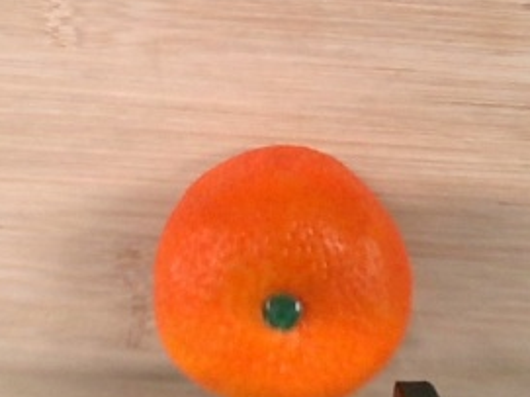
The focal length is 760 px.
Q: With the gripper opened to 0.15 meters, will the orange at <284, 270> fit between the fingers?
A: Yes.
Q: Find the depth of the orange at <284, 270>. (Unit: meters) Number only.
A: 0.178
